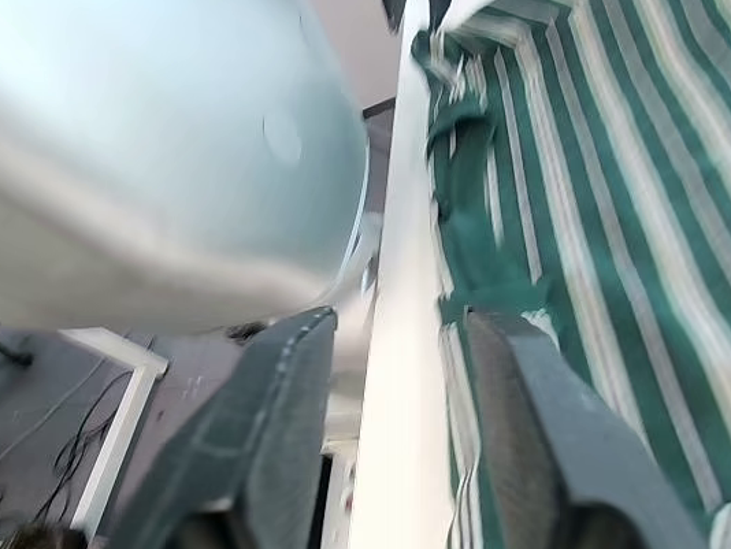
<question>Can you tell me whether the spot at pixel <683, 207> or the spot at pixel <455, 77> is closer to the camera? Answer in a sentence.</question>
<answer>Weighing the spot at pixel <683, 207> against the spot at pixel <455, 77> for camera distance, the nearer is the spot at pixel <683, 207>.</answer>
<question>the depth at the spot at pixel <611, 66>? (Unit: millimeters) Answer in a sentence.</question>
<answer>Looking through the camera, the spot at pixel <611, 66> is about 260 millimetres away.</answer>
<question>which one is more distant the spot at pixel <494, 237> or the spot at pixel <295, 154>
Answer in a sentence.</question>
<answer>In terms of distance to the camera, between the spot at pixel <494, 237> and the spot at pixel <295, 154> the larger belongs to the spot at pixel <494, 237>.</answer>
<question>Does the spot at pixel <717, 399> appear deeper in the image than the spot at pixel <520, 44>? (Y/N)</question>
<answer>N</answer>
